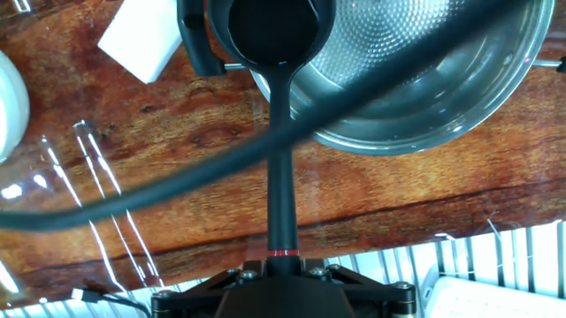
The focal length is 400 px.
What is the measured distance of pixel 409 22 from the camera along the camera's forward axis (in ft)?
1.473

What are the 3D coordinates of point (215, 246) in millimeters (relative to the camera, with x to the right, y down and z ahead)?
(-106, 123, 598)

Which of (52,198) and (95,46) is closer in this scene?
(95,46)

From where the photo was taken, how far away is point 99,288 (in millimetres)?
645

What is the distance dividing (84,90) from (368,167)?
0.384 meters

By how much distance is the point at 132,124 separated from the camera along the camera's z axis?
0.533m

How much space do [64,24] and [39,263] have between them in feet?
1.248

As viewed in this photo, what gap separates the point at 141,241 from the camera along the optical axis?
605mm

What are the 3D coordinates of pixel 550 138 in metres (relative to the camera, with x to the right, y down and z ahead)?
(0.328, -0.033, 0.497)

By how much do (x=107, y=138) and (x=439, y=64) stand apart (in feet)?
1.424

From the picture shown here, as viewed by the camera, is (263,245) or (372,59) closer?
(372,59)

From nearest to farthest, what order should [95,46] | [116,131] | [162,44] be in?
[162,44] < [95,46] < [116,131]

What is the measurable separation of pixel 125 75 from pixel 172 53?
0.247ft

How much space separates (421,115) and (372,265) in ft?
0.814

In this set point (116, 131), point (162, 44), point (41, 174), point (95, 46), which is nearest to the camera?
point (162, 44)

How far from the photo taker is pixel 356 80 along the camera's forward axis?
47.5cm

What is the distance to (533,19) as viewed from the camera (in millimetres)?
368

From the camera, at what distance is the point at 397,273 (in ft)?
1.945

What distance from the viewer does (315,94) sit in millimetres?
468

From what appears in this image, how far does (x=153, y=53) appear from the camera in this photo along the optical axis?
0.465 metres

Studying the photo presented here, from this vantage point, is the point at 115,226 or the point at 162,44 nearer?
the point at 162,44

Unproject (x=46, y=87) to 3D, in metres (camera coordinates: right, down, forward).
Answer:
(-0.314, -0.100, 0.524)

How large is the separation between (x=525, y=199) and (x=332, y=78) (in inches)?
11.99
